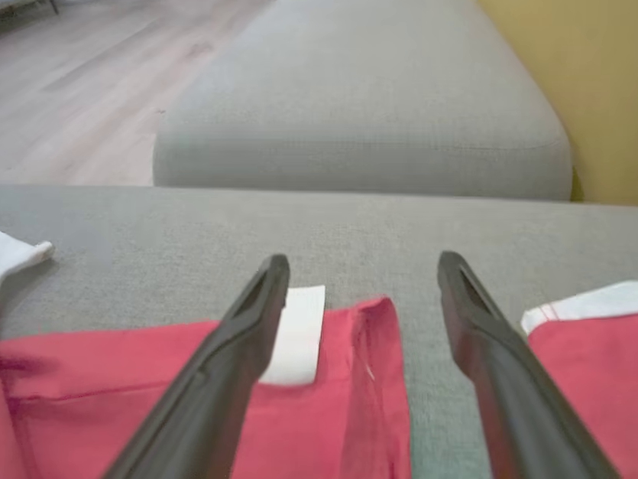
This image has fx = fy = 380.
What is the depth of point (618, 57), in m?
0.443
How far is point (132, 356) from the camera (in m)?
0.171
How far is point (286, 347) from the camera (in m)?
0.176
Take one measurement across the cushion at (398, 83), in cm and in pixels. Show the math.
Real span: about 49.1 cm
Edges: (199, 76), (538, 88)
Span in pixels = sqrt((538 - 199)^2 + (88 - 76)^2) = 339 px
